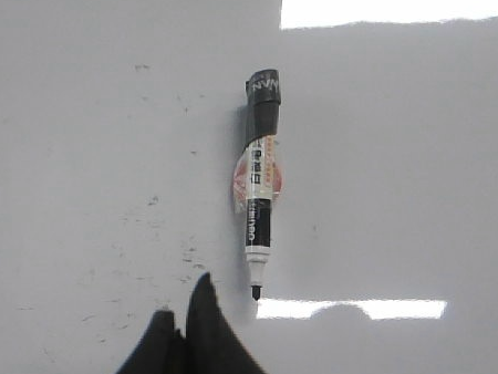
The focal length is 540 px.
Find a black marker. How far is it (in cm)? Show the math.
Location: (261, 87)
Edge pixels: (259, 297), (263, 70)
Apparent size = √((263 - 259)² + (297 - 70)²) = 227 px
Physical size ≈ 13.8 cm
Depth = focal length × physical size / apparent size = 540 × 13.8 / 227 = 32.8 cm
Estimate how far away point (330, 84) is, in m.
0.363
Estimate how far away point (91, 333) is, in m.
0.337
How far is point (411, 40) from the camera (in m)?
0.365
